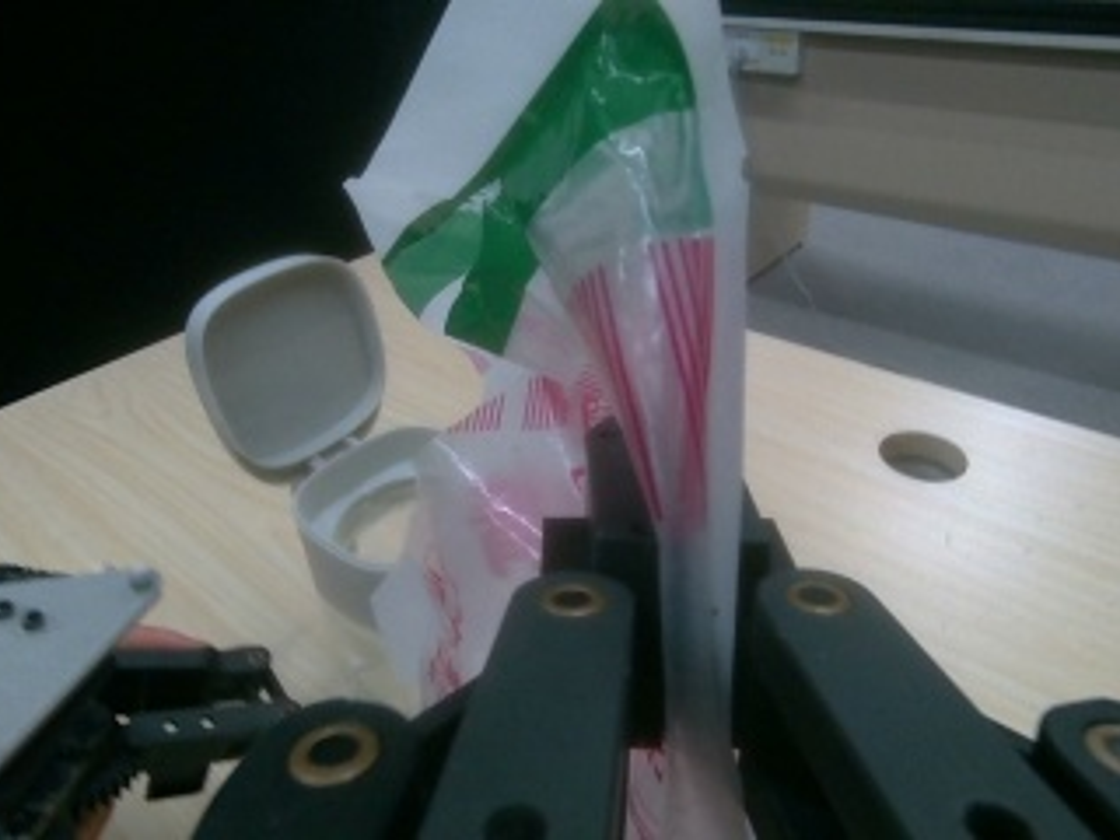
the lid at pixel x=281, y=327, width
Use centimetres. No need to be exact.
7
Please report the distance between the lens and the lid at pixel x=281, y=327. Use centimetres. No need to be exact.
28
